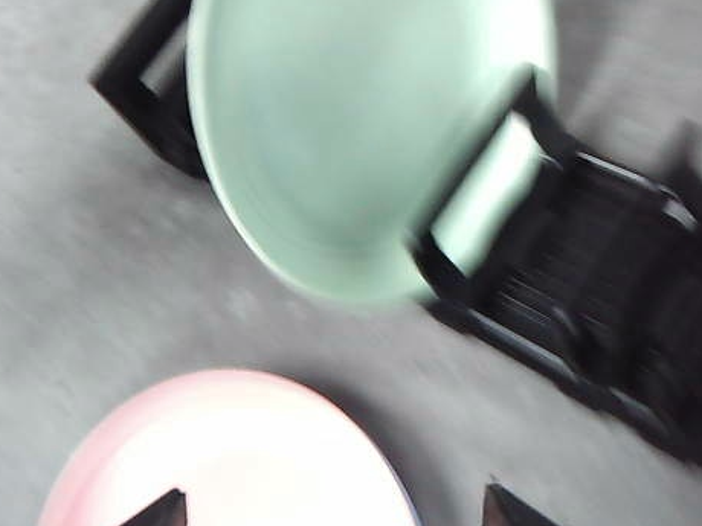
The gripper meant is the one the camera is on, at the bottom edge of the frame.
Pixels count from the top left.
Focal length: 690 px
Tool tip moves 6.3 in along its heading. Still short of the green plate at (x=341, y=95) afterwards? Yes
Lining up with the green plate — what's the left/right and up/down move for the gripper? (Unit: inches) Right by 0.2 in / up by 2.5 in
